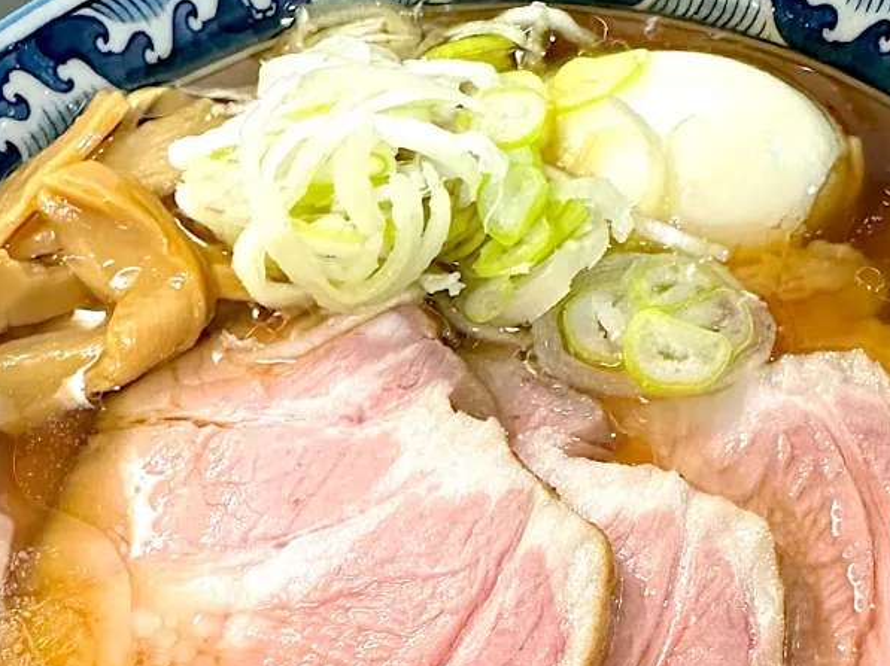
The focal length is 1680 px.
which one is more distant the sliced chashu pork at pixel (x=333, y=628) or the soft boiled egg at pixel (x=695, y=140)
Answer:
The soft boiled egg.
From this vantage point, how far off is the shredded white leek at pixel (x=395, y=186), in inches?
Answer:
Approx. 9.4in.
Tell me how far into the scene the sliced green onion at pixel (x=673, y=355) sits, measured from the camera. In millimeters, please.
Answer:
Approx. 247mm.
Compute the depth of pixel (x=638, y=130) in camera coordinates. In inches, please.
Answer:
Approx. 10.5in.
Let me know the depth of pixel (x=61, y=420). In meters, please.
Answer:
Approx. 0.249m.
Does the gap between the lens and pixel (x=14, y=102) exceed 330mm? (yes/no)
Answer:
No.
